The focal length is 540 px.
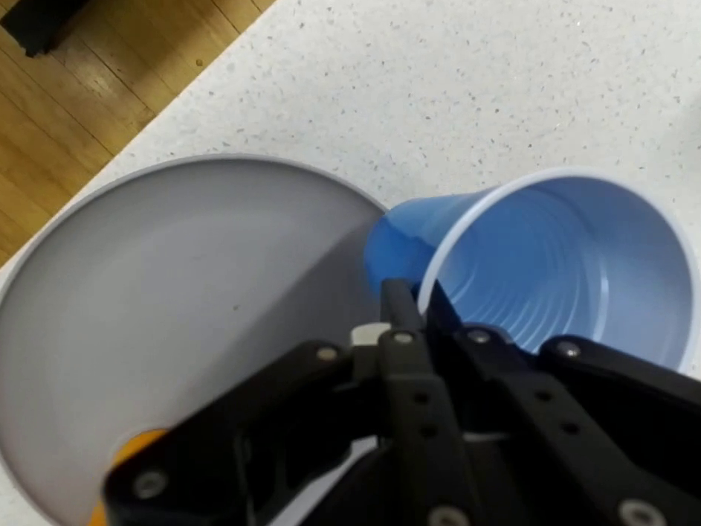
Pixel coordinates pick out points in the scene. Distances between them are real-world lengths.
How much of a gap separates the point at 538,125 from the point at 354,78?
0.118 metres

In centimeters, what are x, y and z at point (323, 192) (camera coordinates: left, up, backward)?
(1.5, 3.9, -29.7)

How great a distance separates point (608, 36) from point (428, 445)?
1.063ft

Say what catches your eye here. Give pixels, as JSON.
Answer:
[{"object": "blue cup", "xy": [531, 240]}]

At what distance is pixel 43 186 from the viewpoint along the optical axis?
3.383ft

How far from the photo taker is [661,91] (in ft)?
1.149

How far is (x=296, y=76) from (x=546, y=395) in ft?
0.752

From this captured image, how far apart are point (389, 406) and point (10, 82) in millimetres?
1134

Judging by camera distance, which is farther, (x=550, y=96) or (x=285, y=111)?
(x=550, y=96)

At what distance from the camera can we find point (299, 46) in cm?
28.0

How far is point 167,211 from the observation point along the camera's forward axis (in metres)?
0.280

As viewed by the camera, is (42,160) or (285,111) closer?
(285,111)

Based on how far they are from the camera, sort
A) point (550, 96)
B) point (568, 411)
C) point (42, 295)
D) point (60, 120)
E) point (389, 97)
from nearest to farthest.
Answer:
point (568, 411) → point (42, 295) → point (389, 97) → point (550, 96) → point (60, 120)

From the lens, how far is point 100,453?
1.028 ft

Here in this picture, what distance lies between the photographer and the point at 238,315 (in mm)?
311

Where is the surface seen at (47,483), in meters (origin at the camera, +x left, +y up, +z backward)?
(0.175, -0.127, -0.303)

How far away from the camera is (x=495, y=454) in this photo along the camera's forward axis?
95 mm

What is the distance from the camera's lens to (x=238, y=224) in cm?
29.5
